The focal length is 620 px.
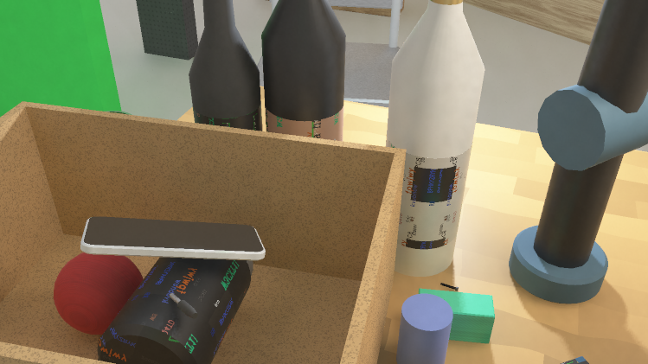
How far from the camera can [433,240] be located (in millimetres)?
658

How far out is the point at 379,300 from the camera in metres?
0.500

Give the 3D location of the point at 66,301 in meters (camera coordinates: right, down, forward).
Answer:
(-0.233, 0.108, 0.567)

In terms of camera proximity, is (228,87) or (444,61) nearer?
(444,61)

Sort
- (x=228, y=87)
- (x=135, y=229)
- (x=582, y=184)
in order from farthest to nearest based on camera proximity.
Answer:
1. (x=228, y=87)
2. (x=582, y=184)
3. (x=135, y=229)

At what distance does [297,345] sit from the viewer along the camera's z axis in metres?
0.600

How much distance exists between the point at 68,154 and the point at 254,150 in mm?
211

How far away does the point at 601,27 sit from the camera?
52.3 centimetres

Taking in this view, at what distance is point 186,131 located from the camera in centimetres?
61.7

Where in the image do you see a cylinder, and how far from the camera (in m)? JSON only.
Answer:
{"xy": [424, 335], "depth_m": 0.539}

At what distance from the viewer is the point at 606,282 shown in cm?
68.0

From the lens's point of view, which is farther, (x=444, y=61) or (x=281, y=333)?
(x=281, y=333)

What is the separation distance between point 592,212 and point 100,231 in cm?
46.0

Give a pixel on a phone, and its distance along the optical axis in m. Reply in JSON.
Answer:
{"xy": [170, 239], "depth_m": 0.534}

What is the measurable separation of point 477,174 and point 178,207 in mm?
415

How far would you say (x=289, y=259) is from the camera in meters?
0.681

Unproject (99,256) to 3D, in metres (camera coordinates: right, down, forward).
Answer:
(-0.210, 0.069, 0.584)

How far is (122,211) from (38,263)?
4.28 inches

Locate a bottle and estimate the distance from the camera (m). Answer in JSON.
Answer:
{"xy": [434, 128], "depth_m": 0.581}

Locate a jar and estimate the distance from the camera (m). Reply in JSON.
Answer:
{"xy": [166, 327], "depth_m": 0.481}

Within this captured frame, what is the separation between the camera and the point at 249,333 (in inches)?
24.11
